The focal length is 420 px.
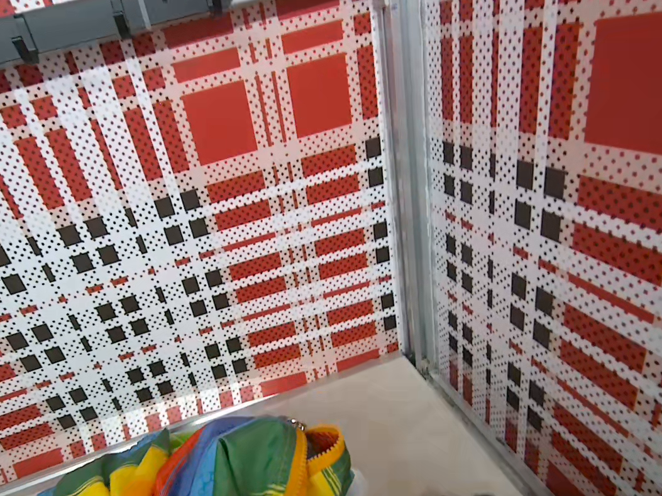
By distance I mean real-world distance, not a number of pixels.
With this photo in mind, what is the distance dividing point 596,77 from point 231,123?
32.2 centimetres

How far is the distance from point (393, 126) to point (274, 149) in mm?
143

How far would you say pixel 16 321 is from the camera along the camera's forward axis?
45.5 cm

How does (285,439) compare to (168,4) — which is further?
(168,4)

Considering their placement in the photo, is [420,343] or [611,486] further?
[420,343]

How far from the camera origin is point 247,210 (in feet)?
1.668

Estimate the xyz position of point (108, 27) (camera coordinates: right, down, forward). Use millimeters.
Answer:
(-196, -180, 362)

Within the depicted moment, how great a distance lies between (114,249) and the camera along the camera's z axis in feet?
1.541

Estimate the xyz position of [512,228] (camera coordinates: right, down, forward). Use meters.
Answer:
(0.162, -0.014, 0.419)

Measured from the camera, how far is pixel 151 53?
41.4 cm

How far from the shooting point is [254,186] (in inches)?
19.73

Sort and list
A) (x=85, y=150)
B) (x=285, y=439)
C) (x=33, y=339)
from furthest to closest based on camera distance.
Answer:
(x=33, y=339)
(x=85, y=150)
(x=285, y=439)

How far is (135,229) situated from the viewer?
0.469 metres

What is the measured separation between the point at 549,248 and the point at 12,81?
505 millimetres

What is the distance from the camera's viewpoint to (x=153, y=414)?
22.33 inches

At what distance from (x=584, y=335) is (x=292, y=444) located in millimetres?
249

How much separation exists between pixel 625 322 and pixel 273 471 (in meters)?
0.269

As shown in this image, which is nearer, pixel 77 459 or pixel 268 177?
pixel 268 177

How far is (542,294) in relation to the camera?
40.2 cm

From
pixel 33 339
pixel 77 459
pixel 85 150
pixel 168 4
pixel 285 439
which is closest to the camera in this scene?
pixel 285 439

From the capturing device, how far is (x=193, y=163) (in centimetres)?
46.7

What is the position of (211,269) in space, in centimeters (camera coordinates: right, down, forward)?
(-15.3, 2.7, 52.1)

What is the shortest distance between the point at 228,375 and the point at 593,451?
0.422m
